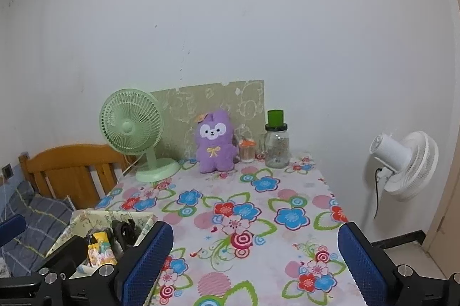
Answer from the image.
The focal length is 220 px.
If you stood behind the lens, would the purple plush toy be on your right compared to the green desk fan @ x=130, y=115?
yes
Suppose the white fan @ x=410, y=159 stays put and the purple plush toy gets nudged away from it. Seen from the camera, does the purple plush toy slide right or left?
left
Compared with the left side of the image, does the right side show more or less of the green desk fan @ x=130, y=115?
less
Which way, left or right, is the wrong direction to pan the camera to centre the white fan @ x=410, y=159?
left
